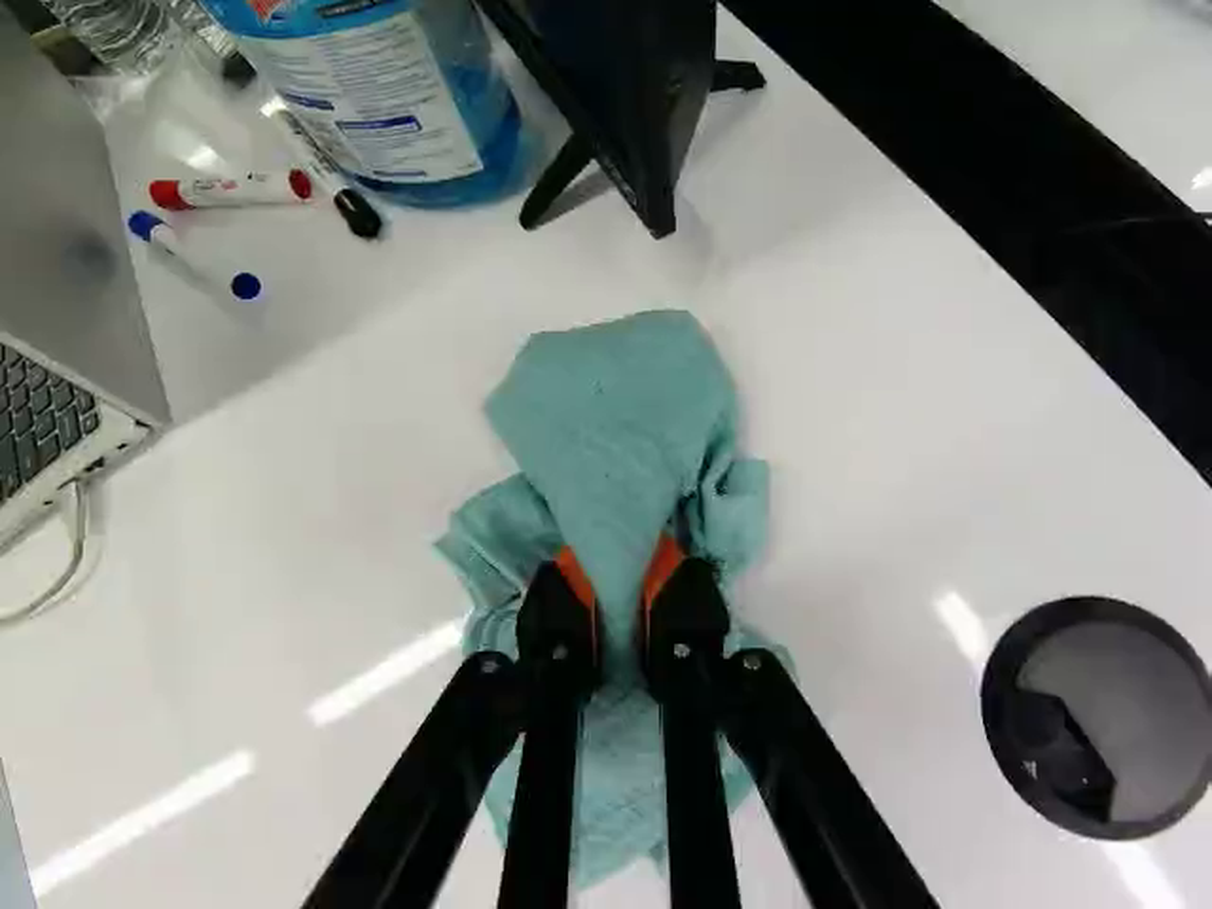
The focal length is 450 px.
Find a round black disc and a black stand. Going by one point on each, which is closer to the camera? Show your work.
Round black disc: pixel (1116, 701), depth: about 16.9 cm
Black stand: pixel (616, 74), depth: about 14.2 cm
Comparison: 14.2 < 16.9
Closer: black stand
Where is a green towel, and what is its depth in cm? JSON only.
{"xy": [616, 409], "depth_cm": 16.3}
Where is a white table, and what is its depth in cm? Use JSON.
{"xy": [872, 476], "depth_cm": 20.2}
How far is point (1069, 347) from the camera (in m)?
0.200
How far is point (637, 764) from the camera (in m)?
0.149
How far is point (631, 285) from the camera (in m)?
0.239
